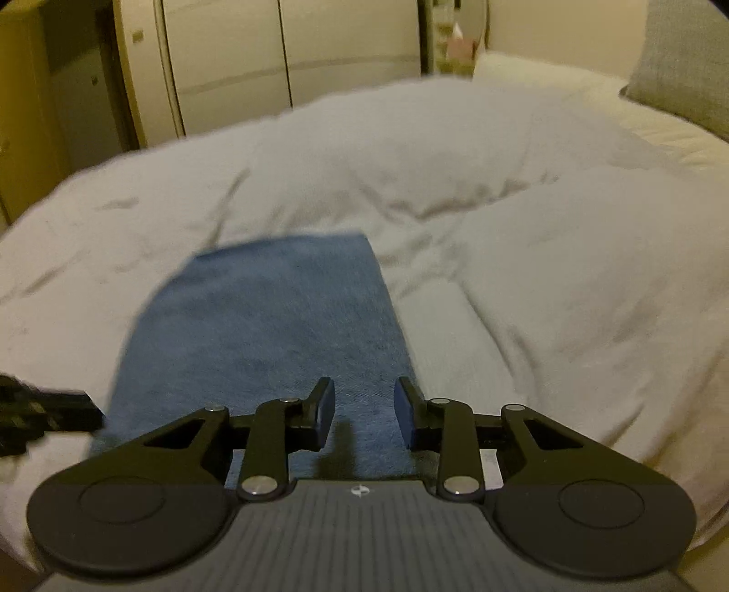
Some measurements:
> Is the surface at (x=557, y=357) at less than 0.3 m from the camera?
Yes.
> How much more distant from the viewpoint is the surface at (x=300, y=44) than the surface at (x=235, y=387) (m)? Number only.
1.478
> What's the z-distance of the surface at (x=339, y=46) from the camera (m)? Number only.
1.720
> For this image, determine the depth of the surface at (x=530, y=231). I need it in m. Number only.
0.319
> Order the surface at (x=525, y=183) and the surface at (x=573, y=105) by distance to the camera: which is closest?
surface at (x=525, y=183)
> How far is the surface at (x=573, y=105) away from the surface at (x=235, y=387) (m)? Number only.
0.874
